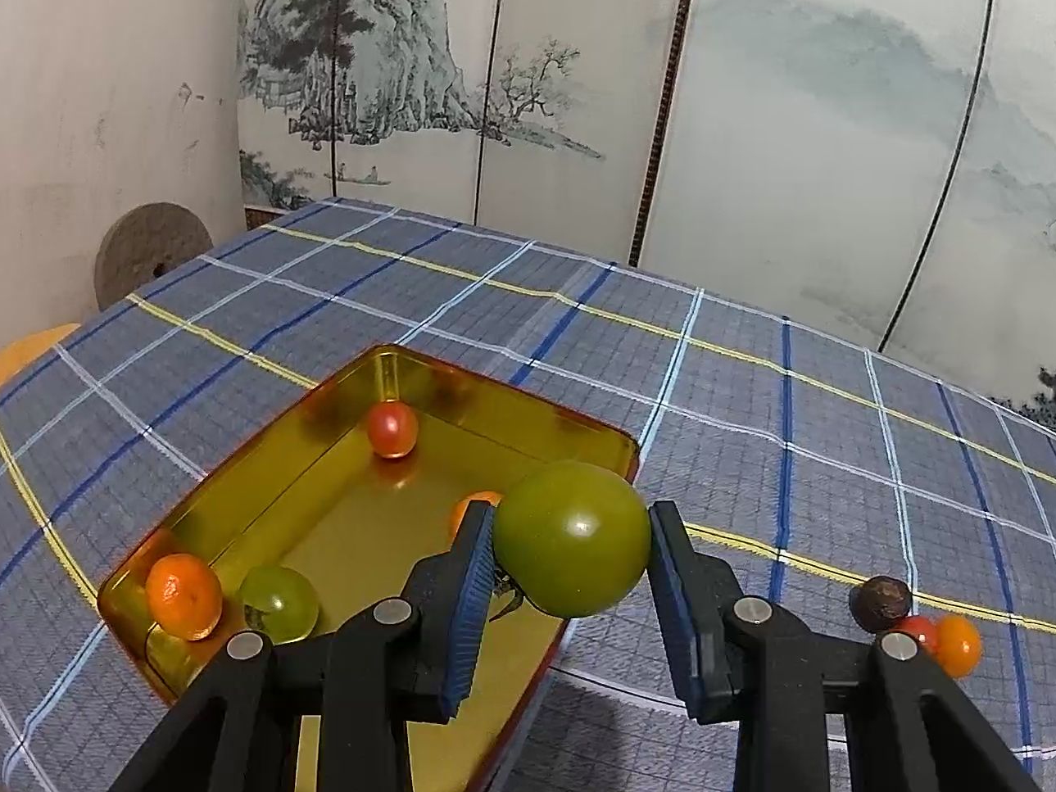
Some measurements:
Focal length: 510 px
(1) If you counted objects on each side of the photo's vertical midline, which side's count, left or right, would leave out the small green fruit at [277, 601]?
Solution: right
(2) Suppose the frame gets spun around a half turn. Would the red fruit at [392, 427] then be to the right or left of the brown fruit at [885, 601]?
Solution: right
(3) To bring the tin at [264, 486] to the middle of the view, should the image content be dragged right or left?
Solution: right
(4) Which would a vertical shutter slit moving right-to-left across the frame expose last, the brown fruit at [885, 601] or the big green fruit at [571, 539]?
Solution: the big green fruit
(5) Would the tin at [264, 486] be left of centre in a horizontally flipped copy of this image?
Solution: no
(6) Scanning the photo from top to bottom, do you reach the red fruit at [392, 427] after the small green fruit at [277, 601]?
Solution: no
